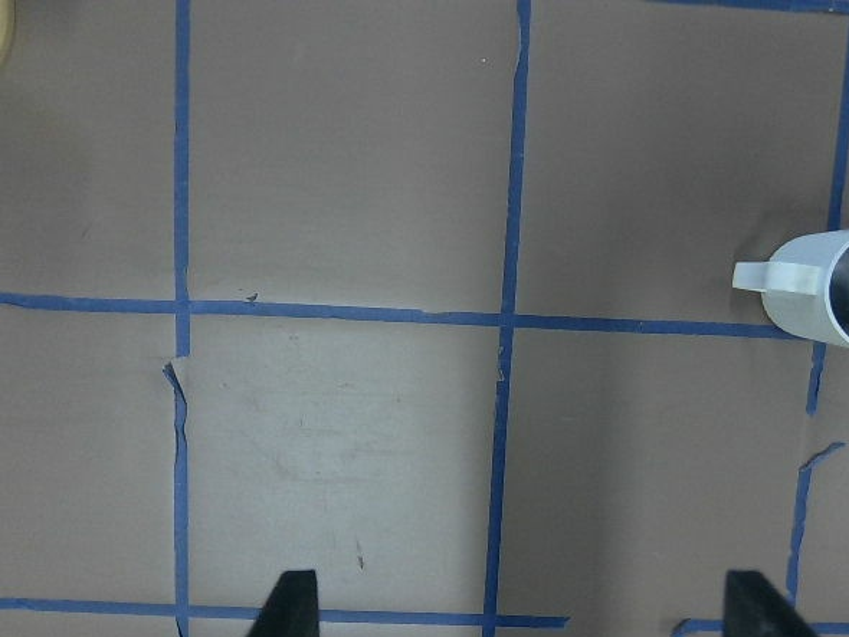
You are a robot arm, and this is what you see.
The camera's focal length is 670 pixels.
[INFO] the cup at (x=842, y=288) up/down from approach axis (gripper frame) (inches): up: 2.5
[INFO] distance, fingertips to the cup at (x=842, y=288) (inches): 17.7
